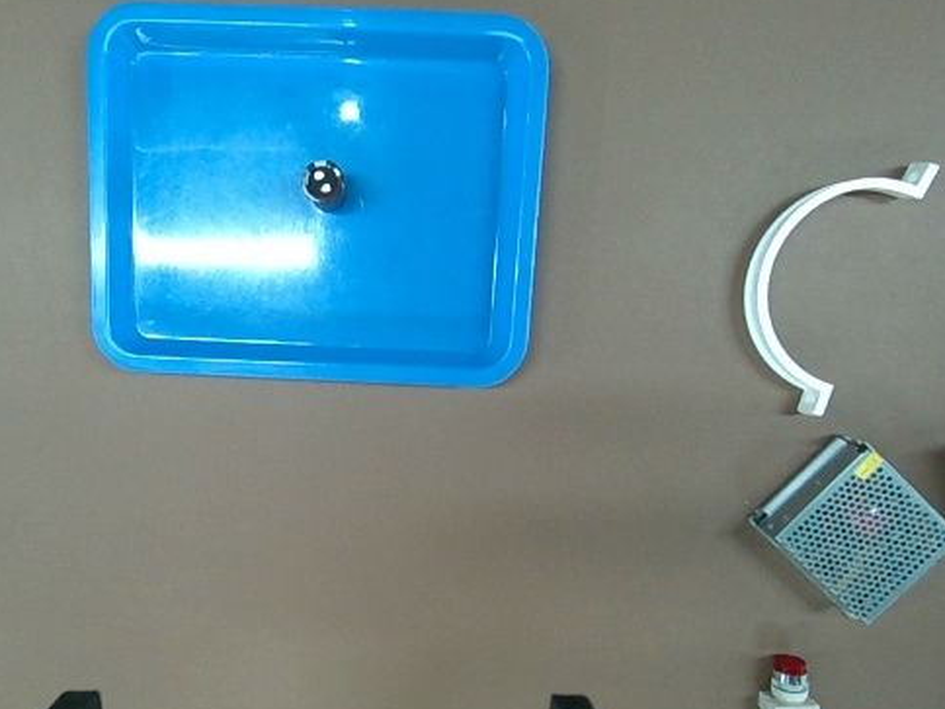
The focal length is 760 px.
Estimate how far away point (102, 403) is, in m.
0.614
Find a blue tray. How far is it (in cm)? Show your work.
Position in the image: (225, 274)
Edge pixels: (91, 185), (538, 202)
Size in pixels = √((538 - 91)² + (202 - 185)²) = 447 px
Physical size ≈ 33.4 cm
Depth = focal length · physical size / size in pixels = 760 · 33.4 / 447 = 56.8 cm
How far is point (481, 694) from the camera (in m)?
0.654
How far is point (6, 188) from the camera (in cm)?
58.5
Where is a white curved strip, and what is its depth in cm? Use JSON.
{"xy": [817, 393], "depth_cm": 58.0}
